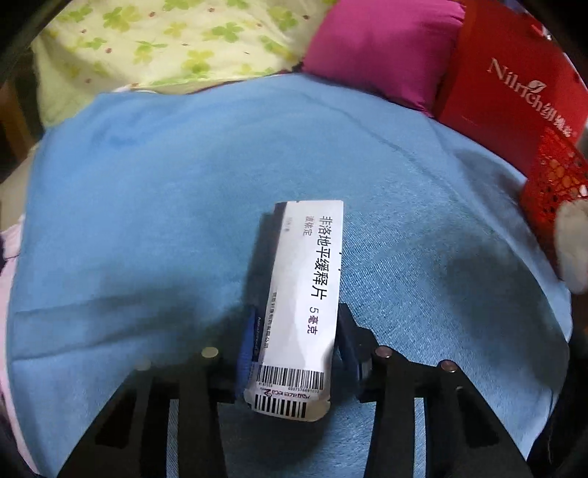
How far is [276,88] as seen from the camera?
13.93 inches

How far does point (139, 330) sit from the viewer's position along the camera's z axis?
0.11m

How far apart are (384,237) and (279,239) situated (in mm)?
76

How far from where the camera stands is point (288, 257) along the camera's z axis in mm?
123

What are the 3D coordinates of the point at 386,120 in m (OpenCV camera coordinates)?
(0.138, -0.196, 0.272)

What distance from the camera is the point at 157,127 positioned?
270mm

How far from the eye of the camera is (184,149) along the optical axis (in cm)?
22.1

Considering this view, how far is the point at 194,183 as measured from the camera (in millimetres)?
185

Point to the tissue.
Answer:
(573, 235)

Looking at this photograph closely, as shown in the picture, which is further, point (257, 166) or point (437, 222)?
point (257, 166)

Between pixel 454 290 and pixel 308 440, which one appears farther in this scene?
pixel 454 290

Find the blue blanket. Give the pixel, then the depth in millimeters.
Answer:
[165, 184], 186 millimeters

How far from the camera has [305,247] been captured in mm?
125

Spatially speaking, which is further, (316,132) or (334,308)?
(316,132)

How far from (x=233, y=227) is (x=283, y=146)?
112 mm

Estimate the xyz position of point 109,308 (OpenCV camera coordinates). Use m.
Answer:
(-0.130, 0.040, 0.116)

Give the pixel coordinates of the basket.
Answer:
[551,184]

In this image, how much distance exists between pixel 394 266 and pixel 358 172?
0.10 meters

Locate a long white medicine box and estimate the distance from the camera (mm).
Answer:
(305, 294), 109 mm

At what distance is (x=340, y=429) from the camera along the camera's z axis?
0.09 metres

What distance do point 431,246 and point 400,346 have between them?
0.08 metres
